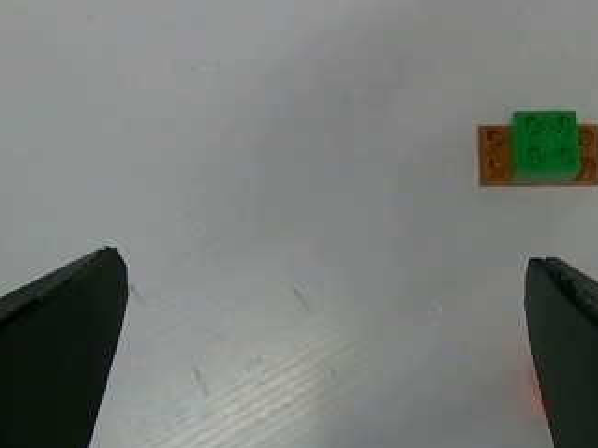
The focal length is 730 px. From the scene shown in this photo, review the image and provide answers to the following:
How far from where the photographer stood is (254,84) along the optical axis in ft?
1.330

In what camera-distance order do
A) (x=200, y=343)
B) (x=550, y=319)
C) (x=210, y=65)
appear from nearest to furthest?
(x=550, y=319), (x=200, y=343), (x=210, y=65)

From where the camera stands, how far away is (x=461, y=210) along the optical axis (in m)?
0.375

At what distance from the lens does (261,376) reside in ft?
1.212

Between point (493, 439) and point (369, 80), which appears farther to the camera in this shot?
point (369, 80)

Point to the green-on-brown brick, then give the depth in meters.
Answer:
[541, 150], 0.345 meters

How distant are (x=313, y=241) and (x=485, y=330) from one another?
0.099m

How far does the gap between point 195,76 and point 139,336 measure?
145 mm

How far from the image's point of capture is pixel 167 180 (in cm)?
39.9

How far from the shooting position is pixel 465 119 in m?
0.386

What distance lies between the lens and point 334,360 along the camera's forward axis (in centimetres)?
36.7

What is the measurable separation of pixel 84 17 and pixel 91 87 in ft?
0.150

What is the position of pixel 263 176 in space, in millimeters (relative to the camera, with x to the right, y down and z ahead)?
(-18, -26, 393)

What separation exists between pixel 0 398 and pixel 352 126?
1.009 ft

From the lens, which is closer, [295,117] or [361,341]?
[361,341]

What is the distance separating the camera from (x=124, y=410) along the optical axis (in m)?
0.374

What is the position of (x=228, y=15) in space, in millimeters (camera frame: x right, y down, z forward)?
(-40, -121, 417)

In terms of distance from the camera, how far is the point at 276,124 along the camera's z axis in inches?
15.69
